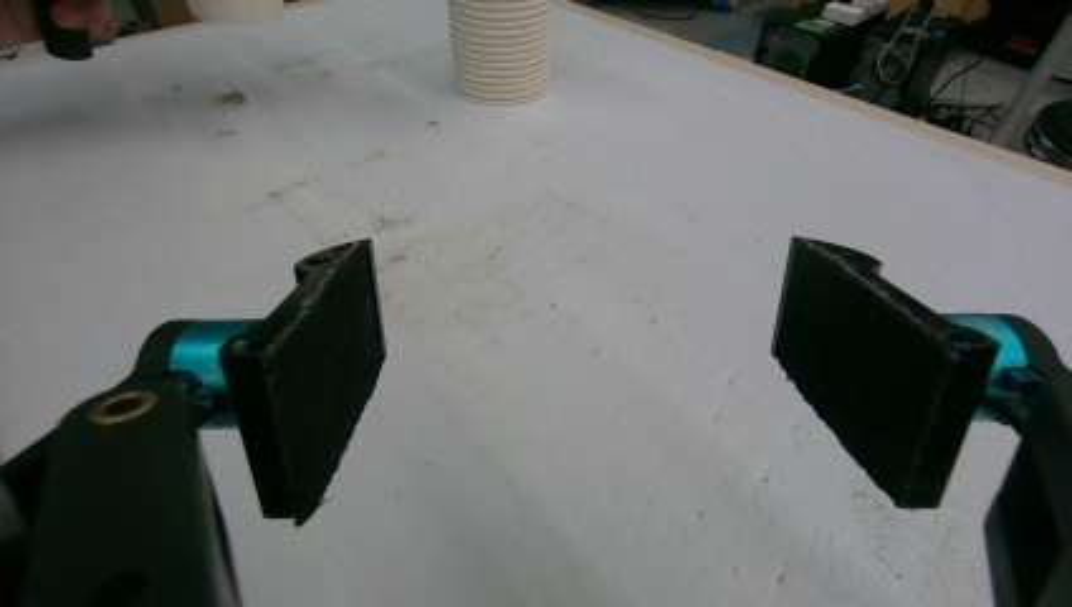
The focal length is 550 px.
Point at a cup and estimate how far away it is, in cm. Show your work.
Position in the image: (501, 29)
Edge pixels: (453, 51), (549, 51)
Span in the image = 549 - 453 = 96 px
Real span: about 6.8 cm
Depth = focal length * real span / span in the image = 550 * 6.8 / 96 = 39.0 cm
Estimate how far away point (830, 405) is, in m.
0.095
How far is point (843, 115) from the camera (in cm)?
39.5
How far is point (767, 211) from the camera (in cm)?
30.7
